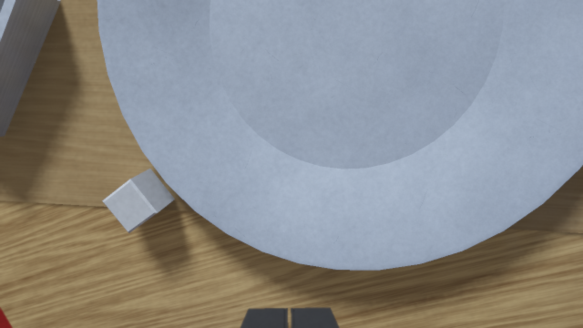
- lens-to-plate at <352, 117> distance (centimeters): 21.2
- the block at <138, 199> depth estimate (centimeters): 22.3
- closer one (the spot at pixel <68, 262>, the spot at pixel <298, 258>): spot at pixel <298, 258>
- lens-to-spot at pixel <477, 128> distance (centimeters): 20.0
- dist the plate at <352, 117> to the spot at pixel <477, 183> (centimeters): 7.5
